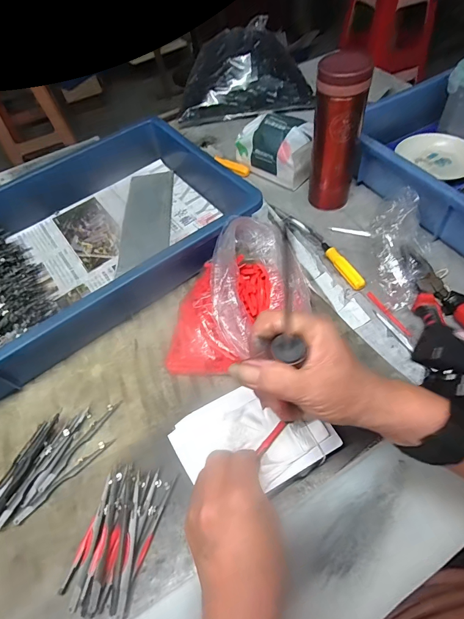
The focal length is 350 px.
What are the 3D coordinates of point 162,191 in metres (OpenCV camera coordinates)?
(-0.114, -0.192, 0.567)

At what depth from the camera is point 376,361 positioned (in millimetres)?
382

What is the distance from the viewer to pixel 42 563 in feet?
1.001

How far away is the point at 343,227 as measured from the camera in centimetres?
50.5

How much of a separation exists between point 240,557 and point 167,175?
0.547m

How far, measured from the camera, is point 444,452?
0.233 metres

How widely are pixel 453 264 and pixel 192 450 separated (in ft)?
1.277

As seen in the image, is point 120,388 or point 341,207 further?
point 341,207

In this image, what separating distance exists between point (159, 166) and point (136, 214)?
127mm

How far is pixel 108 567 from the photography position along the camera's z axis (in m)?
0.287

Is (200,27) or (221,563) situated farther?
(200,27)

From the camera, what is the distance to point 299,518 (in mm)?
296

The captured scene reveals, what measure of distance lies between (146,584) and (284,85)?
30.39 inches

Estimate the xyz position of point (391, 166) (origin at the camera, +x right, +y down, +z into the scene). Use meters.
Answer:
(0.212, -0.191, 0.462)

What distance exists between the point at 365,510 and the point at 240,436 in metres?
0.120

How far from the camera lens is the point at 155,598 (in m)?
0.280

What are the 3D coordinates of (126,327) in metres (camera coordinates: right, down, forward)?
(-0.135, 0.023, 0.443)

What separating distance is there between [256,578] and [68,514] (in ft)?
0.656

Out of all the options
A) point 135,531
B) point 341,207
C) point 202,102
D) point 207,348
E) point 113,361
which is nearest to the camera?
point 135,531

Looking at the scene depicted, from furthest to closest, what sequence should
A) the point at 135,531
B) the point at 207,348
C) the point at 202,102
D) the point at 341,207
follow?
the point at 202,102, the point at 341,207, the point at 207,348, the point at 135,531

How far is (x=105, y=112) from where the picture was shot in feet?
6.892

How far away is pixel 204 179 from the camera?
1.715 ft
